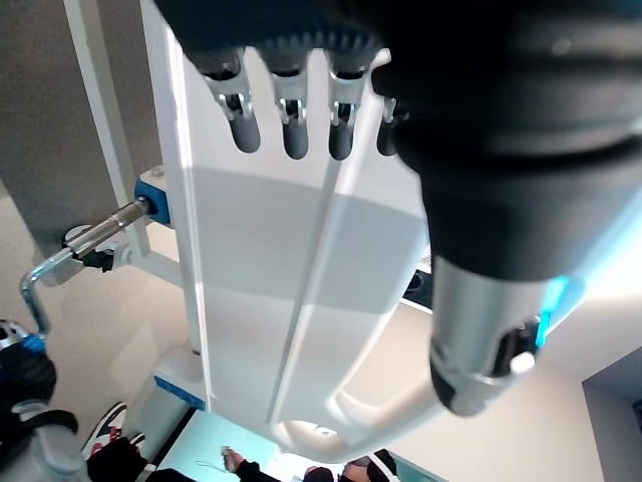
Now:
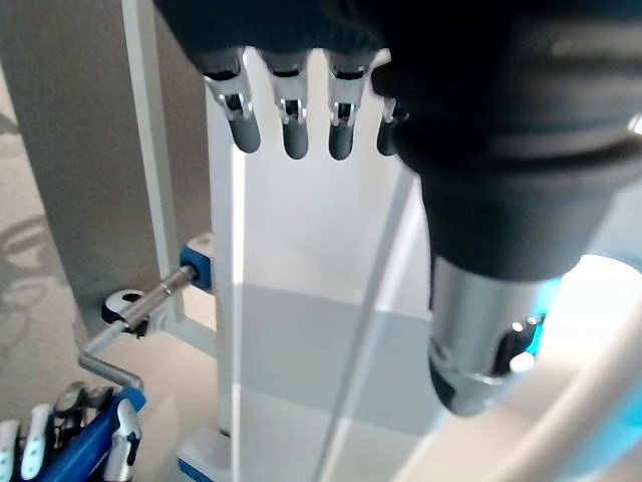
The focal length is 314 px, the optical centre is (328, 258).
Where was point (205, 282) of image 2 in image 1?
[164, 217]
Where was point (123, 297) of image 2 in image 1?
[81, 231]
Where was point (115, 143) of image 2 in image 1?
[51, 61]
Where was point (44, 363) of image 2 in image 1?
[11, 297]
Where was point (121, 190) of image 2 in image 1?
[65, 116]
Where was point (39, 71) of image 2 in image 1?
out of view
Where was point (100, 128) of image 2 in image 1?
[33, 44]
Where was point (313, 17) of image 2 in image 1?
on the gripper
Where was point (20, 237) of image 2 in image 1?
out of view
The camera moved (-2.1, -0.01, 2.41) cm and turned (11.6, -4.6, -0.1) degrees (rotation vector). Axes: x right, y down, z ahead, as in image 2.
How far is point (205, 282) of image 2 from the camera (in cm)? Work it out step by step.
Same point in image 1: (164, 217)
Lens distortion: small
With the camera's turn undone = (164, 217) rotated by (-11.6, 4.6, 0.1) degrees = (196, 281)
Disparity in x = 196 - 205 = -9 px, too small to triangulate
Estimated depth ≈ 35.2 cm
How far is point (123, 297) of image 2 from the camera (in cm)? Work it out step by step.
Same point in image 1: (81, 231)
Lens distortion: small
With the camera's turn undone = (81, 231) rotated by (-11.6, 4.6, 0.1) degrees = (119, 294)
Disparity in x = 119 - 123 = -4 px, too small to triangulate
Estimated depth ≈ 65.1 cm
